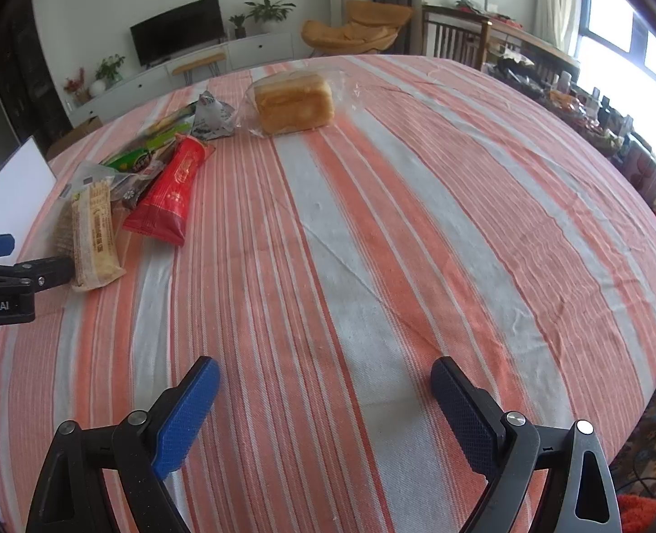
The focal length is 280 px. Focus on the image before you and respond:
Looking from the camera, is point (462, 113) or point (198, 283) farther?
point (462, 113)

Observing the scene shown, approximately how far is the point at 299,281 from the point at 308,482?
0.318 feet

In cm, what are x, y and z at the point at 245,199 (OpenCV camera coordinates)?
(-5.7, -4.7, 18.6)

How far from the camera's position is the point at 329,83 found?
0.223 metres

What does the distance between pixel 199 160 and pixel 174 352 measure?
0.521 feet

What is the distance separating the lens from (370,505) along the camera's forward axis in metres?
0.079

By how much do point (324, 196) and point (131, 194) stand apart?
15.4 centimetres

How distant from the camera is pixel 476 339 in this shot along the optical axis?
4.70 inches

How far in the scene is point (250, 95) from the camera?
214mm

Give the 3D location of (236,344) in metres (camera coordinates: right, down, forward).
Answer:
(-0.043, 0.036, 0.123)

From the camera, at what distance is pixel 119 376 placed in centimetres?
11.1

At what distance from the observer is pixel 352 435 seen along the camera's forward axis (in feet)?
0.322

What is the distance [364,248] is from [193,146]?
6.59 inches

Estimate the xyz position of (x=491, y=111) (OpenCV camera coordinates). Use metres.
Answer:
(0.228, -0.218, 0.296)

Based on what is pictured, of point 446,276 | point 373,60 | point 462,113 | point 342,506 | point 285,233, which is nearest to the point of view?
point 342,506

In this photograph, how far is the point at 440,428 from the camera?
9.7 centimetres

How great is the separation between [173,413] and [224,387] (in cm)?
4.5

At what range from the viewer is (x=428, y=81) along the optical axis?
14.13 inches

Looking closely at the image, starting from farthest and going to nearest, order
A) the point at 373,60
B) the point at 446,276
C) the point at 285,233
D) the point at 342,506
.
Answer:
the point at 373,60 > the point at 285,233 > the point at 446,276 > the point at 342,506

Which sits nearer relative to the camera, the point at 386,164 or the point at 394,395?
the point at 394,395

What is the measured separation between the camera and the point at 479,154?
21.9 centimetres

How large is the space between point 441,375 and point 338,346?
47 millimetres

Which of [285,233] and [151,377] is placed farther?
[285,233]
